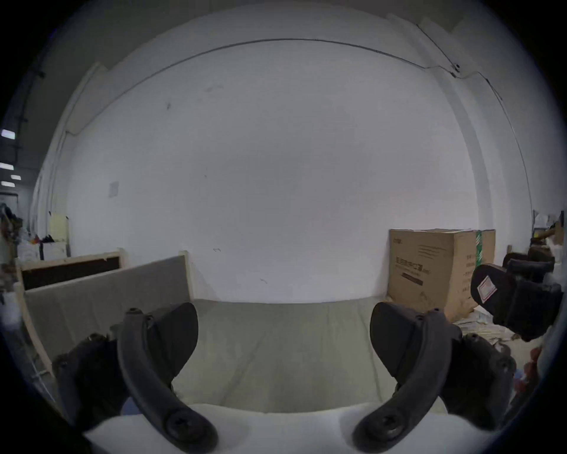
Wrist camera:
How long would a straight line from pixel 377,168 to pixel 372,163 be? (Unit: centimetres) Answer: approx. 4.9 cm
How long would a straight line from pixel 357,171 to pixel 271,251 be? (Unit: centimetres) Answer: approx. 80.8 cm
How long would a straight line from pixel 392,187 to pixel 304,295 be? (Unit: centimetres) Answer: approx. 100.4 cm
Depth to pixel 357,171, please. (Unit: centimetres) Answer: approx. 106.3 cm
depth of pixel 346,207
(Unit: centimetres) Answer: approx. 107.5 cm
